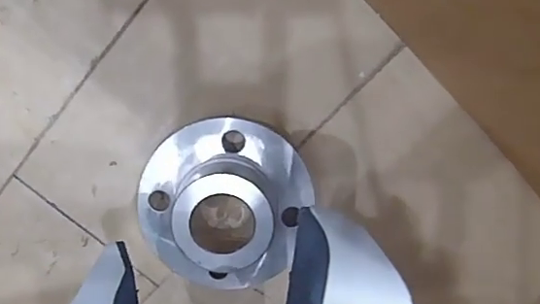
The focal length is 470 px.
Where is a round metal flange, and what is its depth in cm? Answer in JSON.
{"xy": [220, 192], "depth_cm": 14.2}
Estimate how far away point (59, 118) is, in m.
0.147
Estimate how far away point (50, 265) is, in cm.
16.5
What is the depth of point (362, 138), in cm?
14.8
